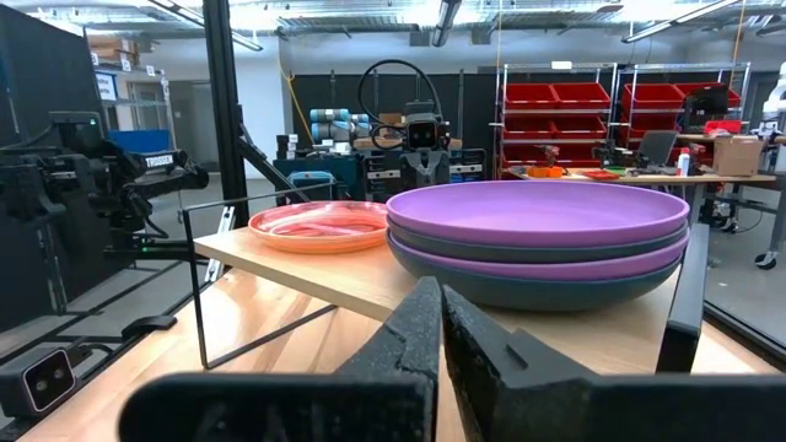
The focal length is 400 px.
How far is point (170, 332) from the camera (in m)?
0.504
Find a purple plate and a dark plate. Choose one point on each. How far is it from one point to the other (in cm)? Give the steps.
Purple plate: at (553, 214), depth ≈ 33.4 cm
Dark plate: at (443, 247), depth ≈ 21.3 cm
Offset across the image ≈ 10.9 cm
Depth offset = 33.4 - 21.3 = 12.1 cm
Distance = sqrt(offset across the image^2 + depth offset^2) = sqrt(10.9^2 + 12.1^2) = 16.3 cm
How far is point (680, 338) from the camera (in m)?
0.150
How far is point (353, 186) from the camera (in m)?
2.747
